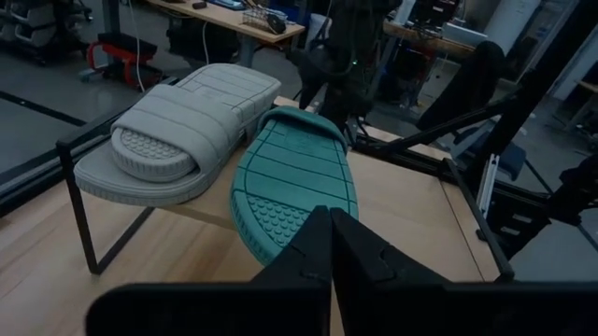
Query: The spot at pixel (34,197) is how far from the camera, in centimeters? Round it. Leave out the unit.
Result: 42
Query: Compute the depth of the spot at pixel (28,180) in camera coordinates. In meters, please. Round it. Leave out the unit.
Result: 0.43
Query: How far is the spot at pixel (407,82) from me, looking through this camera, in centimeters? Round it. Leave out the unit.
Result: 338
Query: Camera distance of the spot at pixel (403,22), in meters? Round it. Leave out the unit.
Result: 2.72
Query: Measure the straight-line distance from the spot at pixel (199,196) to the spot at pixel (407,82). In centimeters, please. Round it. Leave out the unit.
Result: 349
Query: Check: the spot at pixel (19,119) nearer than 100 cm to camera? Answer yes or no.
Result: No.
